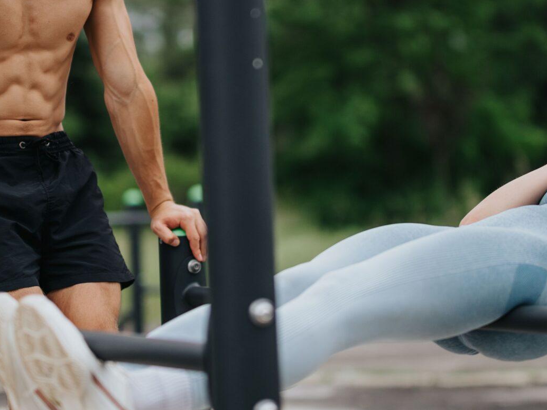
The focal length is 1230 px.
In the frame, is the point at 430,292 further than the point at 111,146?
No

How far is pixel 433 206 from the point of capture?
2271 centimetres

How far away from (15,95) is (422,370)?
6205mm

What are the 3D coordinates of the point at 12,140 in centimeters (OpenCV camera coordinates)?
(-53, -13, 253)

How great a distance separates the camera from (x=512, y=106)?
24.8 metres

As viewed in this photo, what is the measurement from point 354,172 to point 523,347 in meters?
21.7

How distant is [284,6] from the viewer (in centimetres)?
2186

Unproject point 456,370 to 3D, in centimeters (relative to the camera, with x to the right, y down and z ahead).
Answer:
(124, 112, 839)

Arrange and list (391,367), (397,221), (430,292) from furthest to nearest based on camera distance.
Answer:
(397,221)
(391,367)
(430,292)

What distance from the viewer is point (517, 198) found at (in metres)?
2.63

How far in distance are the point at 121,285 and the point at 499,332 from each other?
0.83 meters

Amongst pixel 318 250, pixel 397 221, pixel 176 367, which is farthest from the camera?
pixel 397 221

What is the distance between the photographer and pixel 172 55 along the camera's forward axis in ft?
131

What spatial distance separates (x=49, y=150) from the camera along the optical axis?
2.58 meters

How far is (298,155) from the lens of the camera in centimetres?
2335

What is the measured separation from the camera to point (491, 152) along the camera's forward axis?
2478 centimetres

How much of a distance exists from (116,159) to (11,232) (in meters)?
26.9

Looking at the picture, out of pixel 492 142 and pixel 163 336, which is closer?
pixel 163 336

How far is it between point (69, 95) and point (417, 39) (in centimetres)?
978

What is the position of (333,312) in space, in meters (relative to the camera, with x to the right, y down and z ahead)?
(0.09, 0.16, 1.82)

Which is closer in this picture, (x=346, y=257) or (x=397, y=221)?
(x=346, y=257)

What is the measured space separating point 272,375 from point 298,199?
22953mm

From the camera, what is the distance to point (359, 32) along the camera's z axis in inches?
874
